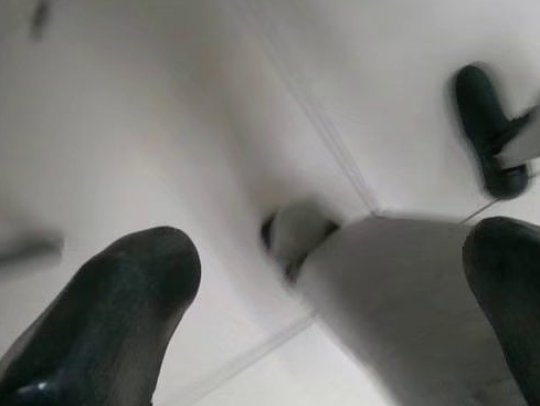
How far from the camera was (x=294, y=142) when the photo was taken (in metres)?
0.609

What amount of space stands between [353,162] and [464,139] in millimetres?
158

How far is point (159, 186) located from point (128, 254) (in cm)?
55.5

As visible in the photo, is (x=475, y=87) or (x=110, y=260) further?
(x=475, y=87)

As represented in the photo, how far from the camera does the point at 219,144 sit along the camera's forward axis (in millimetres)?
615

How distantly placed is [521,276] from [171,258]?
2.57 inches

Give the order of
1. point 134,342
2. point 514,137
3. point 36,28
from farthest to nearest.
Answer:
point 36,28, point 514,137, point 134,342

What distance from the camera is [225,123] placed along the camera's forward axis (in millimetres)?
613

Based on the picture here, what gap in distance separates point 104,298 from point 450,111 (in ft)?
2.060

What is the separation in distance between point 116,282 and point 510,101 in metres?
0.668

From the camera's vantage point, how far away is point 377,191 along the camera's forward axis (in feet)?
2.013

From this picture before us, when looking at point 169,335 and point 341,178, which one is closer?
point 169,335

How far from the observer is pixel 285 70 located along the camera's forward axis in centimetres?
61.3

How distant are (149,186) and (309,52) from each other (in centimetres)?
28.2

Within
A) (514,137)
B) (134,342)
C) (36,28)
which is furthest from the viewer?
(36,28)

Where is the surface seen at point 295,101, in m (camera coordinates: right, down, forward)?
(0.035, -0.137, 0.611)

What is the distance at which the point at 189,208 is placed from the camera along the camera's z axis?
0.609 meters

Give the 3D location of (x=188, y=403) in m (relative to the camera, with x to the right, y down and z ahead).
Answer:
(-0.114, 0.280, 0.624)

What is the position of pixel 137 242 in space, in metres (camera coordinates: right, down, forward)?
(-0.024, 0.007, 0.083)

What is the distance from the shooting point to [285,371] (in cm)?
62.2

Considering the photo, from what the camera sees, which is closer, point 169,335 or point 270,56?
point 169,335

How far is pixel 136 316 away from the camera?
0.071m

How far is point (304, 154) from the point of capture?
23.97 inches
